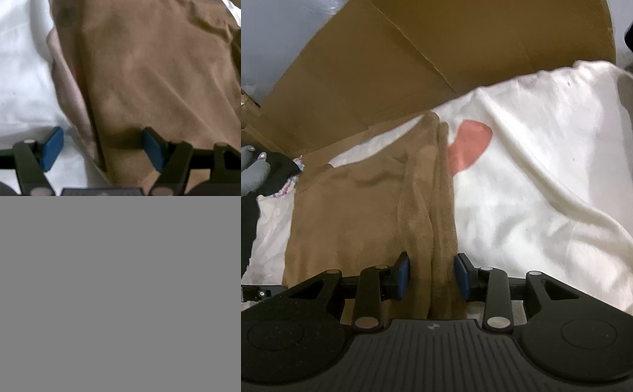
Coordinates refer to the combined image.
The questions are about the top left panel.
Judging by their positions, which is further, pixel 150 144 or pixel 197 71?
pixel 197 71

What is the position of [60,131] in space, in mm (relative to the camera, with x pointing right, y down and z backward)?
(-38, 22, -126)

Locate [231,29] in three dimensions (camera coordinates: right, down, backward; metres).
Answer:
(0.185, -0.107, -0.283)

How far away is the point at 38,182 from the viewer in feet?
0.21

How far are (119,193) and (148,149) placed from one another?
73mm

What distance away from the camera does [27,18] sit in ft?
0.51

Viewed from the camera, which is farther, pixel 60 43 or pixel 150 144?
pixel 60 43

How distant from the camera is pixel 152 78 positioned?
0.18m

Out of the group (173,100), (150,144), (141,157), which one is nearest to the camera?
(150,144)

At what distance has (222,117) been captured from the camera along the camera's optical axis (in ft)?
0.72

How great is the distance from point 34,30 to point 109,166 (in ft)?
0.42

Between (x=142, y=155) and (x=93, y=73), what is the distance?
0.07 metres

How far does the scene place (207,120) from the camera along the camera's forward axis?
0.678 feet

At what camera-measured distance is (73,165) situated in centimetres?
14.6

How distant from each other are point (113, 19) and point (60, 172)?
13.8cm

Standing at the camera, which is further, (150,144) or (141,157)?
(141,157)

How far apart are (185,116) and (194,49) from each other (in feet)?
0.30

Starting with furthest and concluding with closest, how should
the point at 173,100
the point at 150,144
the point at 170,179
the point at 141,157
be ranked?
the point at 173,100 > the point at 141,157 > the point at 150,144 > the point at 170,179

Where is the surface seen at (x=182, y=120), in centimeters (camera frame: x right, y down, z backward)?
(5.8, 2.2, -18.5)

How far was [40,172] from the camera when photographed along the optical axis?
2.73 inches

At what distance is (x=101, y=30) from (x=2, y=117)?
10.8cm

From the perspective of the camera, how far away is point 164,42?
0.21 m

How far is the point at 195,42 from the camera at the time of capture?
23.6 centimetres
